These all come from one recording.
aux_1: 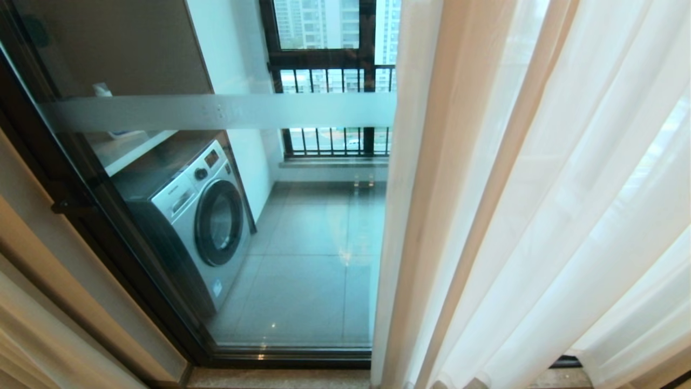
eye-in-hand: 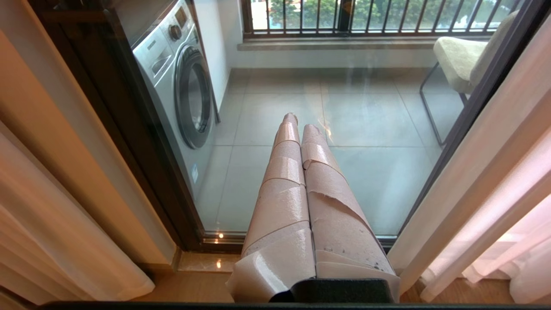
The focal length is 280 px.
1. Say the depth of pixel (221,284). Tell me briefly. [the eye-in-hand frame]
The camera depth at pixel (221,284) is 44.1 inches.
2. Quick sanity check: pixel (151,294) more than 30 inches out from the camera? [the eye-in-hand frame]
Yes.
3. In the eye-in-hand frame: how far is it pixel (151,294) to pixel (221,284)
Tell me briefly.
The 3D distance between pixel (151,294) and pixel (221,284) comes to 11.1 inches.
